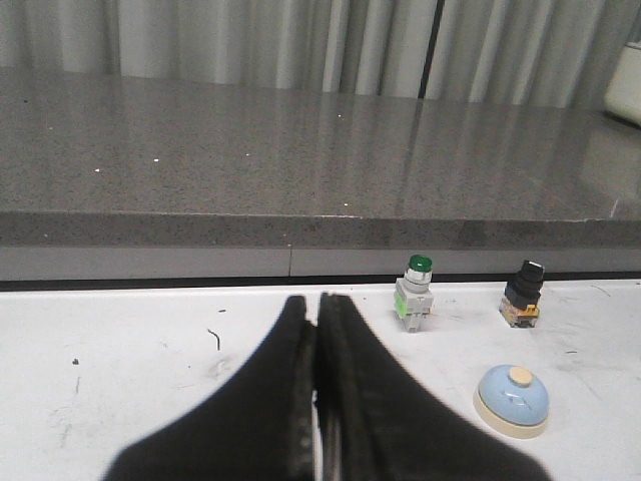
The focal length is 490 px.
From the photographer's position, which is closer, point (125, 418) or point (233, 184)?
point (125, 418)

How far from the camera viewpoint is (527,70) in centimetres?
120.4

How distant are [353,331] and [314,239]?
466 millimetres

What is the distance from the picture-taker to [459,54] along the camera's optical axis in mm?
1169

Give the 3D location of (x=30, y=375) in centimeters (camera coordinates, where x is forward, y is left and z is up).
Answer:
(42.6, 25.0, -13.5)

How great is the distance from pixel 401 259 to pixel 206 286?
0.236 m

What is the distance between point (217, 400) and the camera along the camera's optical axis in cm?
7.2

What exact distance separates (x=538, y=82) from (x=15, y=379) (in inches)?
49.49

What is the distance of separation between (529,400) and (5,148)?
2.144ft

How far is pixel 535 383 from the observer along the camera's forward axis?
432 millimetres

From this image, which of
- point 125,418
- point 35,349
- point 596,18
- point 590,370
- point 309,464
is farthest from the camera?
point 596,18

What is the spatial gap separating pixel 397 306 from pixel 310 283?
0.114 metres

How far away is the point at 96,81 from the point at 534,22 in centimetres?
97.4

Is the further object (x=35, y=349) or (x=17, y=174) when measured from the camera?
(x=17, y=174)

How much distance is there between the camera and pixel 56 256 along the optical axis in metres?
0.521

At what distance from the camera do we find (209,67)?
107.3cm

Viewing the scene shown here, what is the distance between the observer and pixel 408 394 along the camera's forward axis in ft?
0.249

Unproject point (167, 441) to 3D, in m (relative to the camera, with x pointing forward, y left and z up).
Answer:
(0.061, 0.019, -0.027)

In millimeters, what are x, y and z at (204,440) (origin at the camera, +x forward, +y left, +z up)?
(61, 14, -27)

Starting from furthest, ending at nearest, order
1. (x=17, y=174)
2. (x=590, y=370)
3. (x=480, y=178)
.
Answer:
(x=480, y=178) → (x=17, y=174) → (x=590, y=370)

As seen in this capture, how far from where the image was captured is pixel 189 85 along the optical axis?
1040 mm

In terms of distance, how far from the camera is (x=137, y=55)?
1.029 meters

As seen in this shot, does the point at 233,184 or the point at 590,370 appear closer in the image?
the point at 590,370
